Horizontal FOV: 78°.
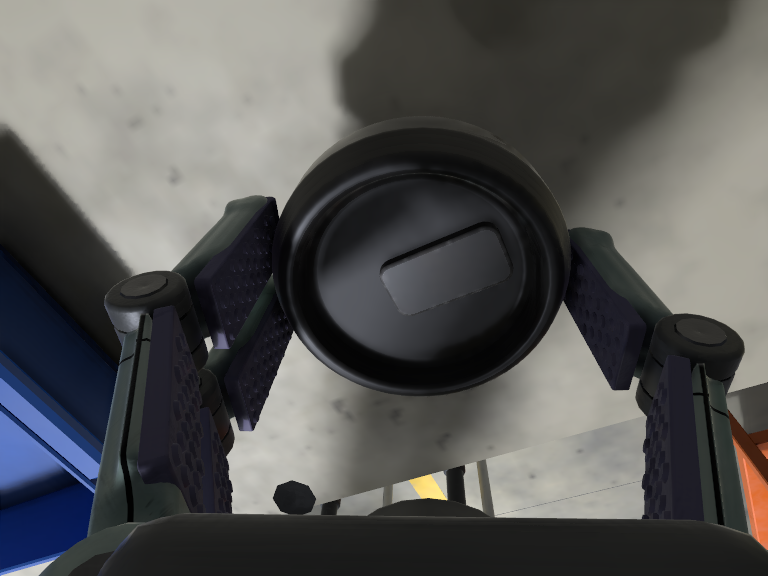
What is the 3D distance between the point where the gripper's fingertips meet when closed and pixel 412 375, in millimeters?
31

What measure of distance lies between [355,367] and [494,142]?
7.3 centimetres

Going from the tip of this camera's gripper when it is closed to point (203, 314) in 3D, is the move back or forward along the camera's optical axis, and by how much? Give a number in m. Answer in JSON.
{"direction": "back", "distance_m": 0.027}

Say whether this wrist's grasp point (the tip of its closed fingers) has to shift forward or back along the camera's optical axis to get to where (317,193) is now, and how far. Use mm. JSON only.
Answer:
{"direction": "back", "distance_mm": 20}

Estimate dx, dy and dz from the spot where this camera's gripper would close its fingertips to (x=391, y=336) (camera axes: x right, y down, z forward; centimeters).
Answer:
(-0.8, 1.6, 1.0)

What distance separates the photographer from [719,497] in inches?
2.48

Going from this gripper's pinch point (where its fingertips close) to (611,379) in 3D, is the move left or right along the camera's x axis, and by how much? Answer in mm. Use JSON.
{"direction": "right", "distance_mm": 40}

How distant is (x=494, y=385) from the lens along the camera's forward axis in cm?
23.9

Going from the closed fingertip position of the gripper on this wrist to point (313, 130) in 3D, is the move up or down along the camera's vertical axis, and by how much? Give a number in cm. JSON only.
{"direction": "up", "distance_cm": 5.8}

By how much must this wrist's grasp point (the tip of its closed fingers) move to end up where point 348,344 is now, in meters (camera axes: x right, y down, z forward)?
(-0.021, 0.019, 0.011)

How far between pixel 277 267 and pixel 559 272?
0.072 metres

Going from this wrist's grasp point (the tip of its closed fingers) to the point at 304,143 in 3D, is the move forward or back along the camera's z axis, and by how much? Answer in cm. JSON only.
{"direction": "forward", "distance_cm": 5.0}

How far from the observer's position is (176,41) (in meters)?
0.167

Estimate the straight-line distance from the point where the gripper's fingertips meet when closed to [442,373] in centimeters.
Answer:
3.1

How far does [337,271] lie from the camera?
132mm

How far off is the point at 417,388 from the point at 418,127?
0.075 meters

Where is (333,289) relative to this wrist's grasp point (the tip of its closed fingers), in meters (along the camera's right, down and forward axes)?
(-0.024, 0.002, 0.002)

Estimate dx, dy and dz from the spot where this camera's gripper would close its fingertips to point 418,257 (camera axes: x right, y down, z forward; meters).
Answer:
(-0.001, -0.007, -0.008)

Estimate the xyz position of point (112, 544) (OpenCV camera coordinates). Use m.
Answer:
(-0.027, 0.026, 0.047)

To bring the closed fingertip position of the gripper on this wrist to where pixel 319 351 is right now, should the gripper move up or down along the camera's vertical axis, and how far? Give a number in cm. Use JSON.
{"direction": "down", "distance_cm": 2.0}
